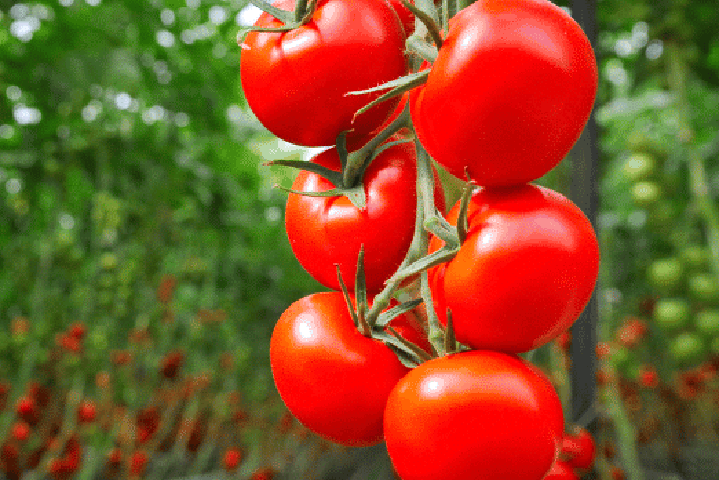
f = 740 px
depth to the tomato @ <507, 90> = 25.6 centimetres.
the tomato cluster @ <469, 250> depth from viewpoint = 26.6 centimetres.
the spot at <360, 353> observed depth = 29.6 centimetres.
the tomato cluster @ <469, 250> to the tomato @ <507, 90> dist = 5.8 centimetres.
